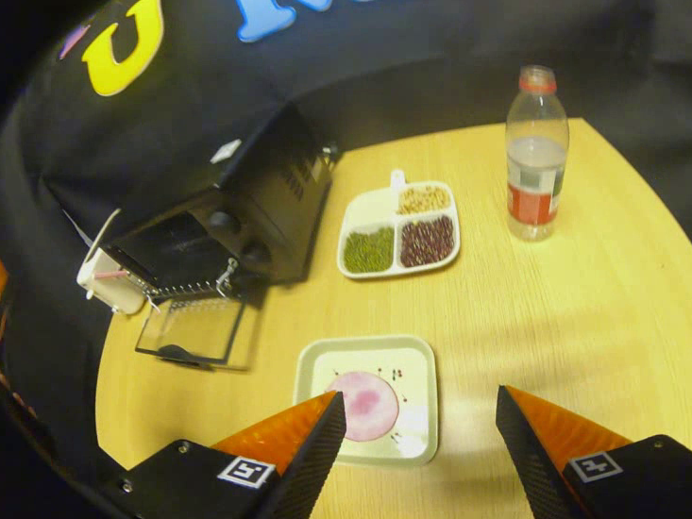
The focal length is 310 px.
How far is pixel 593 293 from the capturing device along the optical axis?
220 millimetres

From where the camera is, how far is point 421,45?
13.60 inches

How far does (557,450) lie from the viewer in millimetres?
62

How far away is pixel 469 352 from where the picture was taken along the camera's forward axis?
0.249 m

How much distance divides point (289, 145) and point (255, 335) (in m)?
0.296

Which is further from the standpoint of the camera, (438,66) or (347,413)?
(438,66)

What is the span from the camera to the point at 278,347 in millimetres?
353

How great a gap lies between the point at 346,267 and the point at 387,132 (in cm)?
31.6

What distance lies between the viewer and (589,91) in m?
0.313

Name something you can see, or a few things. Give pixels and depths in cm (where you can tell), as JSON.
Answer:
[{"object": "black electric oven", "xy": [224, 215], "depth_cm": 30.0}, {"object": "water bottle", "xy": [537, 154]}, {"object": "white toaster", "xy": [108, 286]}, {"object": "square cream plate", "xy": [413, 362], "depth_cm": 26.6}]

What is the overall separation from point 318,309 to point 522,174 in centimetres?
28.2

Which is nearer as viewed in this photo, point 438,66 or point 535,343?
point 535,343

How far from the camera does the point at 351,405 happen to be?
264 mm

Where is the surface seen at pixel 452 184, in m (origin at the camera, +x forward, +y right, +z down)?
(0.406, 0.151, -0.126)

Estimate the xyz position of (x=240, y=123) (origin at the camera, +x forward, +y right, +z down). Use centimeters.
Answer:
(40.9, -17.9, -23.9)

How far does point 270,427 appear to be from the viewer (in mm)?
105

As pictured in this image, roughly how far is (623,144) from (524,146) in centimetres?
43.3

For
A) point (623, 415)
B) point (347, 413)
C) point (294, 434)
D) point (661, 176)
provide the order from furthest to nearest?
point (661, 176)
point (347, 413)
point (623, 415)
point (294, 434)
